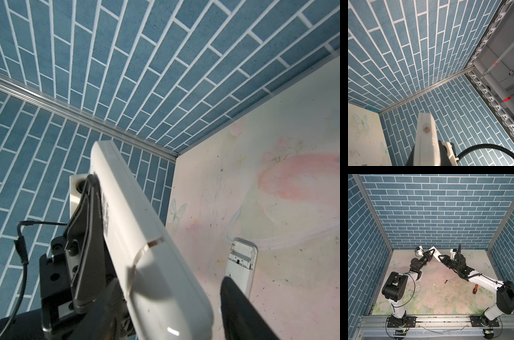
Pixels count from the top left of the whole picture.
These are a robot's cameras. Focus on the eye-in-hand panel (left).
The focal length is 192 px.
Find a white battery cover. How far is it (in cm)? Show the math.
Location: (241, 262)
Endpoints: (227, 264), (254, 269)
Size in the image = √((254 − 227)² + (269 − 264)²) = 27 px
Physical size ≈ 4.9 cm
Distance = focal length × physical size / size in the image = 192 × 4.9 / 27 = 34.8 cm
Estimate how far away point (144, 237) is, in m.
0.09
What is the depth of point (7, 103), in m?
0.59
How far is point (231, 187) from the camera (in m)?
0.45
